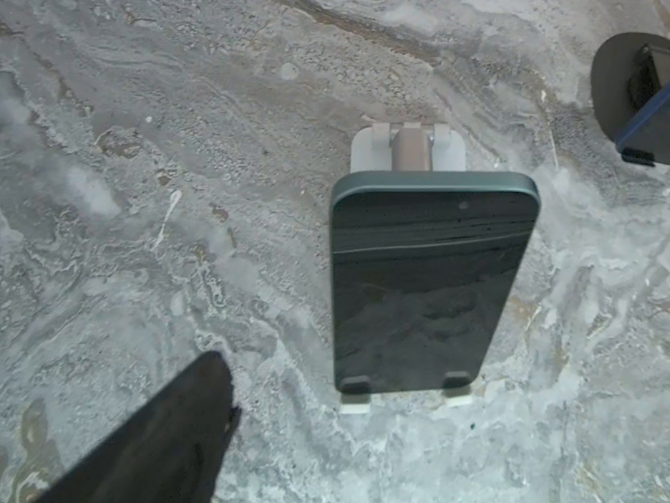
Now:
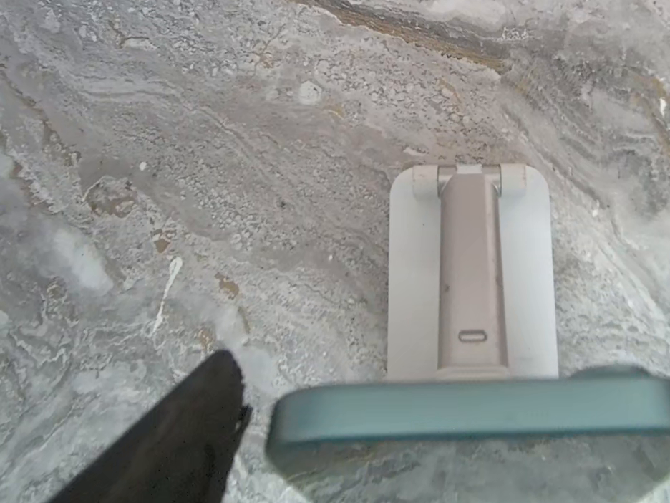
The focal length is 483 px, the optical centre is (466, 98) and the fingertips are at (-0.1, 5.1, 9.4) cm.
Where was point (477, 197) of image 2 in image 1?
[418, 141]
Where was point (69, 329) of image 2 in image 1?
[80, 245]
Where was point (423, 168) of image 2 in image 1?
[380, 124]
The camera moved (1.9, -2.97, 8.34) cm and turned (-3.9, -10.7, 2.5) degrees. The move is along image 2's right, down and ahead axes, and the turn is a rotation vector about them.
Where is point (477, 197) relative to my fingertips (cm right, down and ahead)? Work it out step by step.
Match in image 1: (418, 141)
Lens distortion: small
Without the rotation = (418, 141) rotated by (3.9, 10.7, -2.5) degrees = (510, 108)
Shift in y = 108 - 197 = -89 px
Pixels from centre = 108 - 98 = 10 px
Depth = (focal length × move down - pixels from centre × move ahead) / shift = (483 × (-2.97) - 10 × 8.34) / (-89) = (-1434.51 - 83.4) / (-89) = -1517.91 / (-89) = 17.1 cm
Right of the camera ≈ 0.4 cm
Down from the camera ≈ 3.2 cm
From the fingertips = (right, down, depth) - fingertips = (0.4, 3.2, 17.1) - (-0.1, 5.1, 9.4) = (0.5, -1.9, 7.7) cm
Between the fingers? no
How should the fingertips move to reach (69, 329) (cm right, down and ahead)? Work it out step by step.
Match in image 1: (80, 245)
Lens distortion: small
Without the rotation = (80, 245) rotated by (3.9, 10.7, -2.5) degrees = (220, 208)
Shift in x = 220 - 69 = 151 px
Pixels from centre = 220 - 466 = -246 px
Depth = (focal length × move right - pixels from centre × move ahead) / shift = (483 × 1.9 - (-246) × 8.34) / 151 = (917.7 - (-2051.64)) / 151 = 2969.34 / 151 = 19.7 cm
Right of the camera ≈ -16.2 cm
Down from the camera ≈ 8.8 cm
From the fingertips = (right, down, depth) - fingertips = (-16.2, 8.8, 19.7) - (-0.1, 5.1, 9.4) = (-16.1, 3.7, 10.3) cm
Between the fingers? no
